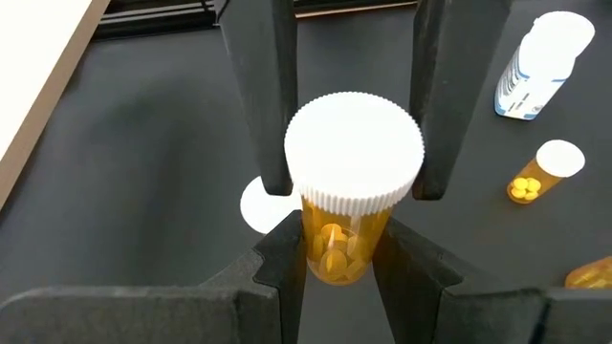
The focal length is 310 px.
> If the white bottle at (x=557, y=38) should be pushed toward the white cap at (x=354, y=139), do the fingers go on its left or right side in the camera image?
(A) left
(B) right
B
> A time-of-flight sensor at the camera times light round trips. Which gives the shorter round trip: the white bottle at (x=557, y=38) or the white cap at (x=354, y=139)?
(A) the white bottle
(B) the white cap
B
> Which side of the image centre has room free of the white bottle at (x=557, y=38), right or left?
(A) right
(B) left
B
